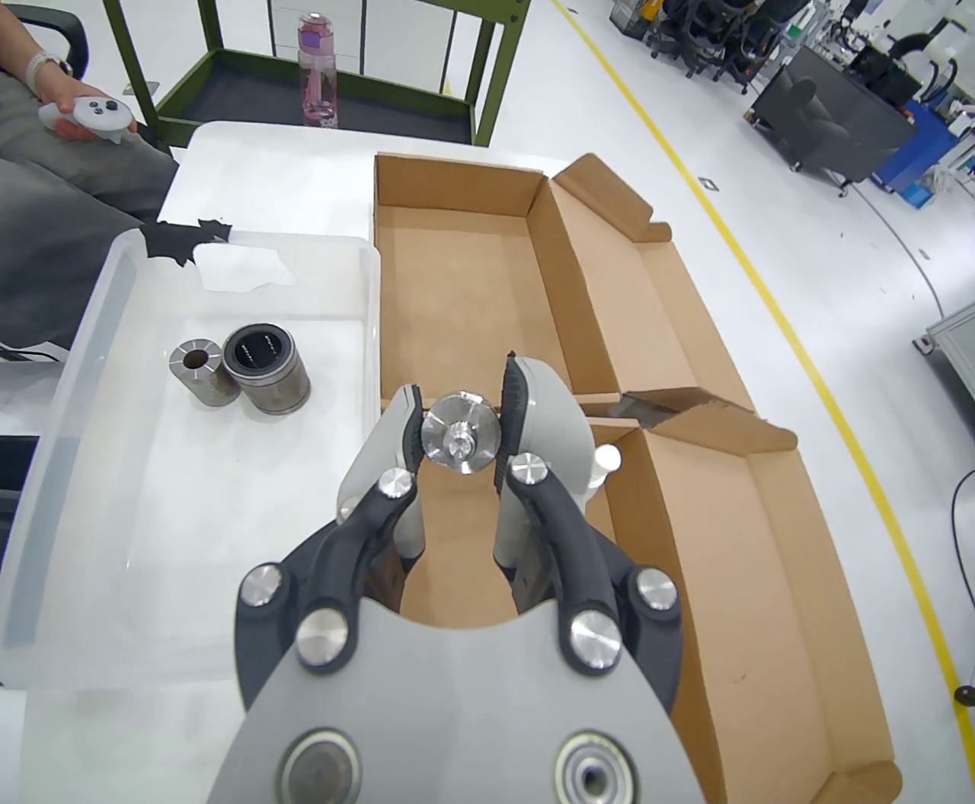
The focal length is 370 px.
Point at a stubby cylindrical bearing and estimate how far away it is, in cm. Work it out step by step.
Position in the image: (252, 355)
Edge pixels: (248, 326), (283, 413)
Apparent size = sqrt((283 - 248)^2 + (413 - 326)^2) = 94 px
Real size: about 7.9 cm
Distance = focal length * real size / apparent size = 370 * 7.9 / 94 = 31.1 cm
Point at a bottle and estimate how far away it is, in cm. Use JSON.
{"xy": [316, 40], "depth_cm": 65.7}
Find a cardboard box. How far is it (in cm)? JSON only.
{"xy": [564, 272], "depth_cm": 41.8}
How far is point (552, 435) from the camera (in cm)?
10.1
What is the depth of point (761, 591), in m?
0.316
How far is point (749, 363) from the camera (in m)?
1.435
